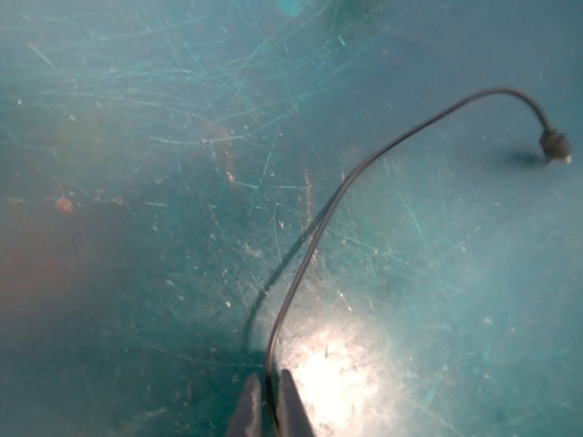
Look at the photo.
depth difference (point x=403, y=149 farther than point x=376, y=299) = 2.0 cm
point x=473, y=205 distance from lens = 13.5 cm
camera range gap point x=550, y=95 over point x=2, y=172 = 7.5 cm
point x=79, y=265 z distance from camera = 8.8 cm
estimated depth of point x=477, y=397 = 11.4 cm
